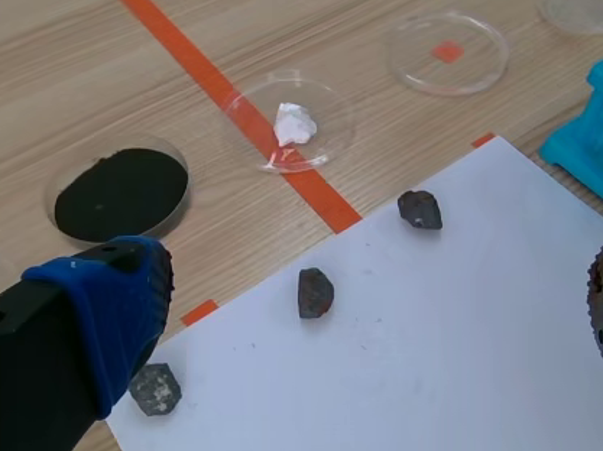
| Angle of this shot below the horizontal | 53° |
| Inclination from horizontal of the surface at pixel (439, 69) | 0° |
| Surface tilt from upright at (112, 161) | 85° |
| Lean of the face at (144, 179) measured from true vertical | 88° |
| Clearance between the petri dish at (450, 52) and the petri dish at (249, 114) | 50 millimeters |
